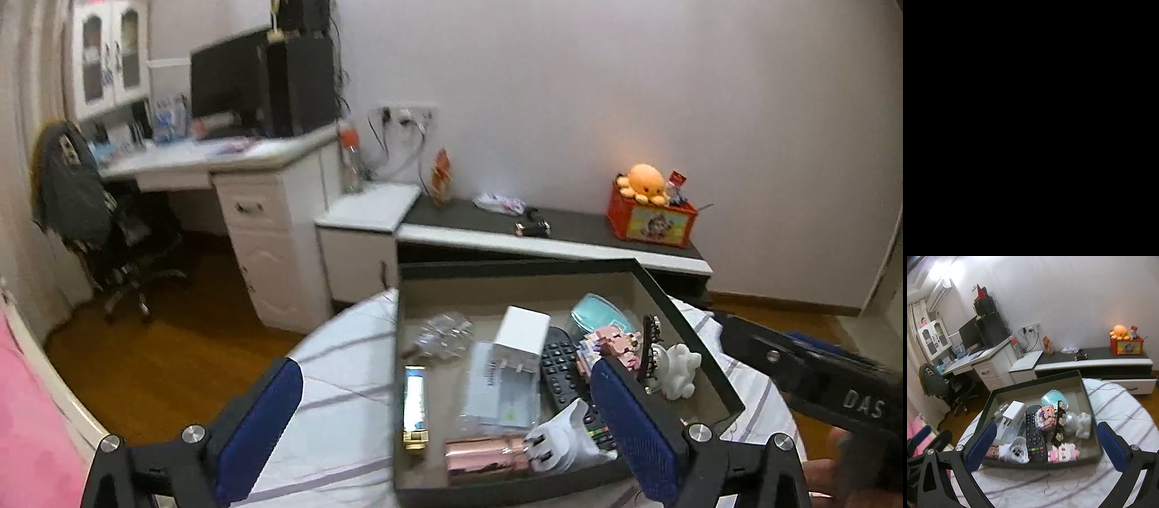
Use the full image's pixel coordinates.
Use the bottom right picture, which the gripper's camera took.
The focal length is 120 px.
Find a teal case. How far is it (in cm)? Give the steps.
Position in the image: (1054, 398)
Edge pixels: (1041, 401), (1065, 396)
Apparent span = √((1065 - 1041)² + (401 - 396)²) = 25 px
True span ≈ 5.9 cm
Depth = focal length × true span / apparent span = 120 × 5.9 / 25 = 28.3 cm
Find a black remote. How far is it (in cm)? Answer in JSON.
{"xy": [1034, 434], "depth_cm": 24.9}
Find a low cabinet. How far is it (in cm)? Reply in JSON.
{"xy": [1092, 361], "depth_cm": 100.4}
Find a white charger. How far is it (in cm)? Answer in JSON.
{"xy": [1014, 413], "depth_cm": 26.1}
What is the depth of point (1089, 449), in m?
0.20
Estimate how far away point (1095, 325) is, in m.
1.04
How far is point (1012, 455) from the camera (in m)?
0.19
